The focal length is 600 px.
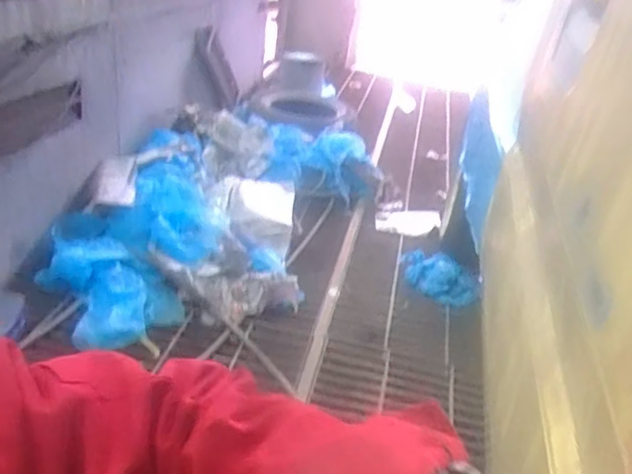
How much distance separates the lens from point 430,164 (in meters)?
2.773

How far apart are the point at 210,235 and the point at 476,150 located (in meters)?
0.816

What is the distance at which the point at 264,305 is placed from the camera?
1.645 m

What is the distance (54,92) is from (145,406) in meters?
1.415

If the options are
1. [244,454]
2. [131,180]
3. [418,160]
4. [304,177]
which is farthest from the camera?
[418,160]

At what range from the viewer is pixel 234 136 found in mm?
2453

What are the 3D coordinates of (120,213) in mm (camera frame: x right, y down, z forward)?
(-597, -72, 1816)

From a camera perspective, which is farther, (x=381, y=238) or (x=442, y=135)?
(x=442, y=135)

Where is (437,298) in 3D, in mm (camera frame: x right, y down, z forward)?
(371, 188, 1815)

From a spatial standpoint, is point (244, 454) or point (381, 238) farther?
point (381, 238)

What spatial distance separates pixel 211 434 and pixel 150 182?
5.886ft

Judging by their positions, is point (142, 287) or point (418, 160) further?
point (418, 160)

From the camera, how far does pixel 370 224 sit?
214.3cm

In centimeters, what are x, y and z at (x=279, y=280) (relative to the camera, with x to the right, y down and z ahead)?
(-9.5, 11.2, 154.4)

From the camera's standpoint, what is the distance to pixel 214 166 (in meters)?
2.270

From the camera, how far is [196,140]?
7.552 ft

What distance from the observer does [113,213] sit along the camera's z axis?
1797 millimetres

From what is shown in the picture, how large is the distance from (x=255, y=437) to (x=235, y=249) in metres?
1.467

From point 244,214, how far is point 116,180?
15.75 inches

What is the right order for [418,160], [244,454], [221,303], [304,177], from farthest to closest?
[418,160], [304,177], [221,303], [244,454]

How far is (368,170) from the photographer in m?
2.299

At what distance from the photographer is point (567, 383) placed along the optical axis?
1.602 ft

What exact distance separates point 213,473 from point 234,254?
4.831 feet
